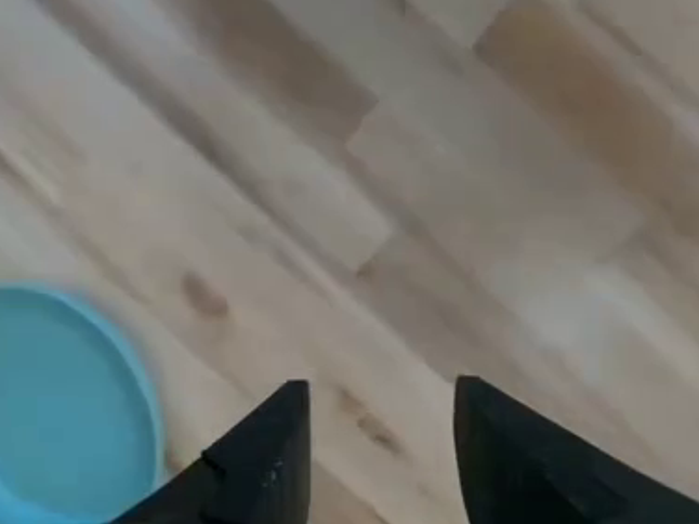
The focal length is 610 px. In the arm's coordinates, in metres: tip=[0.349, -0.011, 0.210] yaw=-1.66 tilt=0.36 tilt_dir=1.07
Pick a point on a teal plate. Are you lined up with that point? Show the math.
Teal plate: pixel (38, 393)
Spot straight below the gripper: (487, 252)
Gap right in the image ≈ -0.289 m
Gap up in the image ≈ -0.108 m
Image right, in the arm's axes = (cos(yaw), sin(yaw)) = (cos(-1.66), sin(-1.66)) = (-0.089, -0.996)
Image up, in the arm's axes = (-sin(yaw), cos(yaw)) = (0.996, -0.089)
Move = gap right × image right + gap up × image up = -0.289 × (-0.089, -0.996) + (-0.108) × (0.996, -0.089) = (-0.082, 0.297) m
New position = tip + move = (0.349, -0.011) + (-0.082, 0.297) = (0.267, 0.286) m
Distance to move = √((-0.082)² + 0.297²) = 0.308 m
Lined up (within 0.02 m)? 0.308 ≥ 0.02, so no
